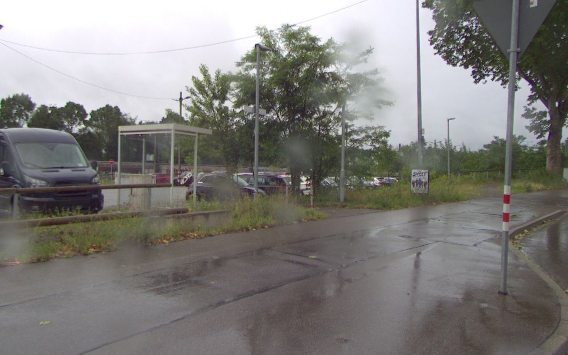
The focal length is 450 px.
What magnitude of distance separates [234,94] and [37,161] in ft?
24.3

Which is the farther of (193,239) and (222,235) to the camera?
(222,235)

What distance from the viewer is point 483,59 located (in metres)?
39.6

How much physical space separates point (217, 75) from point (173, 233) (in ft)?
34.1

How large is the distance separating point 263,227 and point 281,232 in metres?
0.52

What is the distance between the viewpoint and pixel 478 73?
3946 cm

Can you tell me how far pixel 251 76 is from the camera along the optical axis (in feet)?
58.3

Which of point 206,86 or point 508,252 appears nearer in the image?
point 508,252

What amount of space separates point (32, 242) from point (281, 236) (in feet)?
13.9

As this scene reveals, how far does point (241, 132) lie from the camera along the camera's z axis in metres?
16.7

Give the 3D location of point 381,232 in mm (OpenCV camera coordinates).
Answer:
(1922, 1065, 9254)

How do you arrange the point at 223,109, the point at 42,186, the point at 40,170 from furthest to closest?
the point at 223,109 → the point at 40,170 → the point at 42,186

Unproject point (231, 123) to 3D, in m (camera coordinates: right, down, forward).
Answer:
(-1.96, -1.90, 16.36)

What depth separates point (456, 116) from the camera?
108ft

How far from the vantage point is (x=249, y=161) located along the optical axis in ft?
59.7

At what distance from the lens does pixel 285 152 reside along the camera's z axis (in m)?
18.1

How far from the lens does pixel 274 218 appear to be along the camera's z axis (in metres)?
10.0

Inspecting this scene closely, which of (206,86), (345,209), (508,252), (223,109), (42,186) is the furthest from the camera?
(206,86)

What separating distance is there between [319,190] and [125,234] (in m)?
12.0

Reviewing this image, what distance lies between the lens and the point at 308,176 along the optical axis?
1914 cm

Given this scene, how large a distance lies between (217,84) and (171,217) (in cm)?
941

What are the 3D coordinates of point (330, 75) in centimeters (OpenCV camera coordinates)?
(170, -363, 1687)

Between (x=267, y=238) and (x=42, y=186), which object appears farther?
(x=42, y=186)
